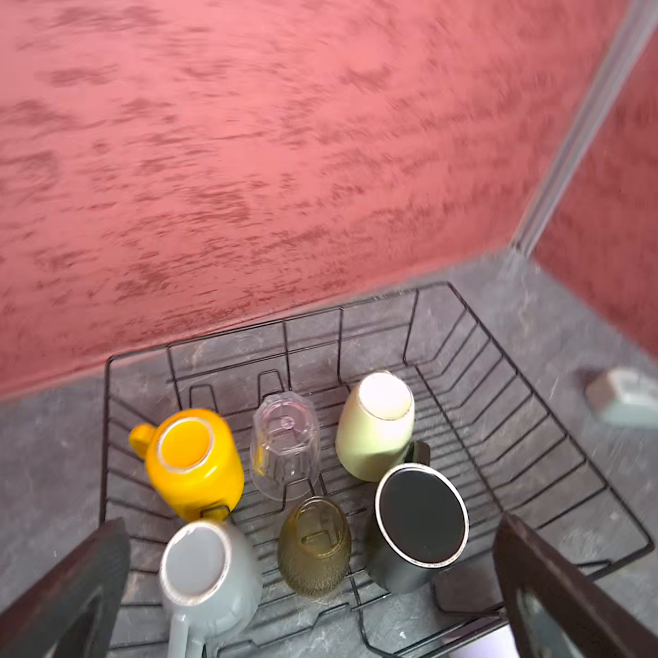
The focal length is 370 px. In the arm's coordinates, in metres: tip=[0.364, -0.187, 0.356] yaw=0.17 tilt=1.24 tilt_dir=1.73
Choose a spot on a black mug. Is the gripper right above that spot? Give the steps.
Black mug: at (418, 519)
Where the gripper would land: below the picture
Offset right in the picture ≈ 0.102 m
Offset up in the picture ≈ 0.079 m
Picture right, in the arm's axes = (cos(yaw), sin(yaw)) = (cos(0.17), sin(0.17)) = (0.986, 0.169)
Picture up, in the arm's axes = (-sin(yaw), cos(yaw)) = (-0.169, 0.986)
Move = offset right × picture right + offset up × picture up = 0.102 × (0.986, 0.169) + 0.079 × (-0.169, 0.986) = (0.087, 0.095) m
Goal = tip + move = (0.364, -0.187) + (0.087, 0.095) = (0.451, -0.092) m
Length of the move = √(0.087² + 0.095²) = 0.129 m
Lined up (within 0.02 m)? 0.129 ≥ 0.02, so no
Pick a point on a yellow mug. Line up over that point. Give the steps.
Yellow mug: at (188, 451)
Where the gripper would land: below the picture
Offset right in the picture ≈ -0.102 m
Offset up in the picture ≈ 0.129 m
Picture right, in the arm's axes = (cos(yaw), sin(yaw)) = (cos(0.17), sin(0.17)) = (0.986, 0.169)
Picture up, in the arm's axes = (-sin(yaw), cos(yaw)) = (-0.169, 0.986)
Move = offset right × picture right + offset up × picture up = -0.102 × (0.986, 0.169) + 0.129 × (-0.169, 0.986) = (-0.122, 0.110) m
Goal = tip + move = (0.364, -0.187) + (-0.122, 0.110) = (0.242, -0.077) m
Length of the move = √((-0.122)² + 0.110²) = 0.164 m
Lined up before moving (within 0.02 m)? 0.164 ≥ 0.02, so no
